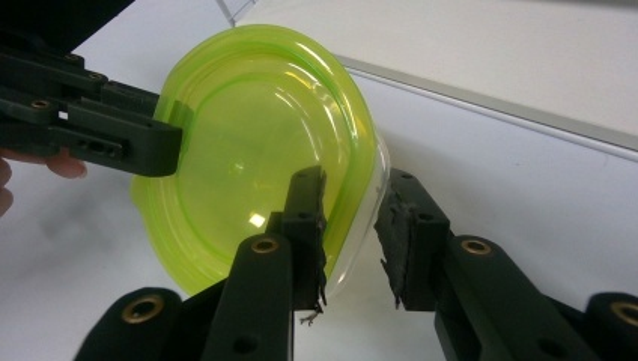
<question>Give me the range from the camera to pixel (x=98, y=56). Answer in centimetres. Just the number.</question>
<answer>34.8</answer>
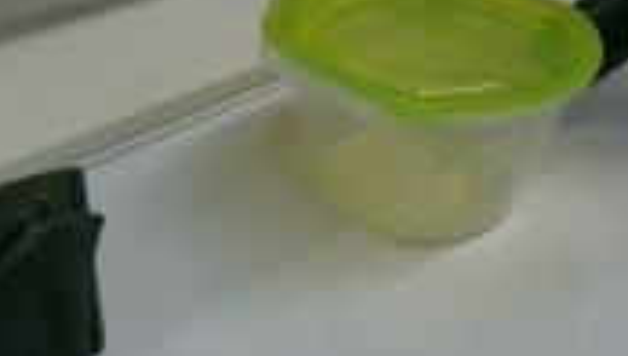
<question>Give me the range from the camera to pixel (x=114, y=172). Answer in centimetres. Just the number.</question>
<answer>28.5</answer>
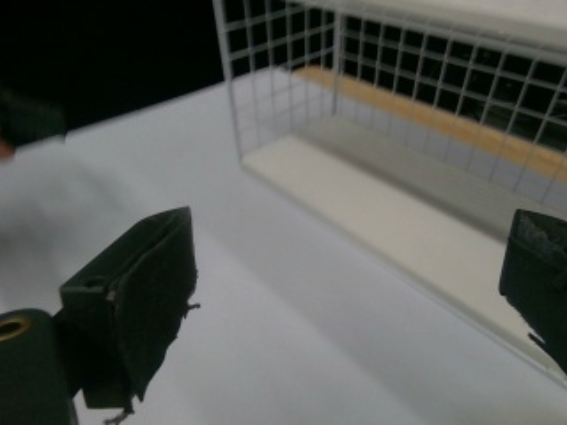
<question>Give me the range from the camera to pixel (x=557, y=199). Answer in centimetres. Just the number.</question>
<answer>34.5</answer>
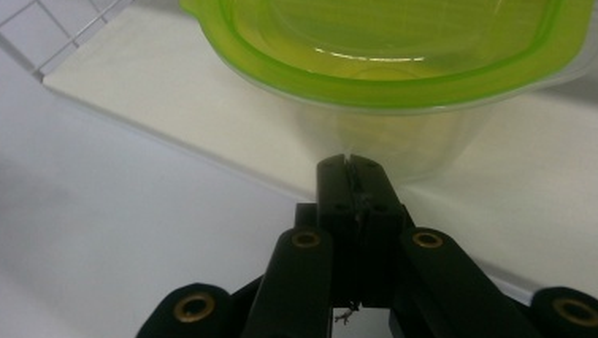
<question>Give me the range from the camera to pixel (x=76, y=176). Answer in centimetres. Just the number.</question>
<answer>17.5</answer>
